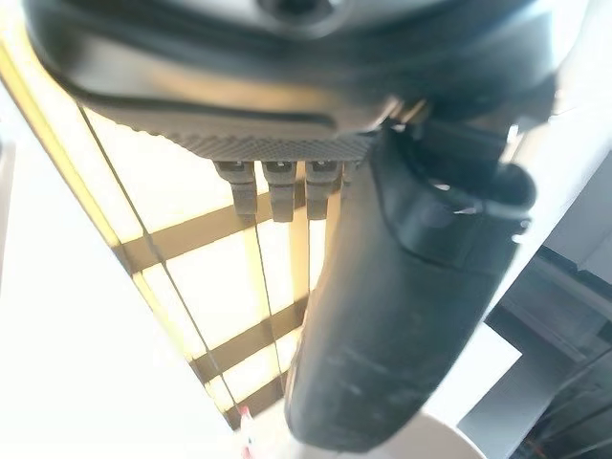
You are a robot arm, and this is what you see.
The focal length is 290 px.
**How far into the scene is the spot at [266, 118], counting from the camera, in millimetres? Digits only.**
51

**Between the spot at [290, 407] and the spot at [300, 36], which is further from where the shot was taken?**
spot at [290, 407]

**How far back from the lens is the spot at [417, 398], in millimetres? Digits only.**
67

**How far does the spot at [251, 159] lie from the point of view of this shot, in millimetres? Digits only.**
72

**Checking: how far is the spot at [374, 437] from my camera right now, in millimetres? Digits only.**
82

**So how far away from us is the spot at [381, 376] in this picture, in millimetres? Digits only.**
66

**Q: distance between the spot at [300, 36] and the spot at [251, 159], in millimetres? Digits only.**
34

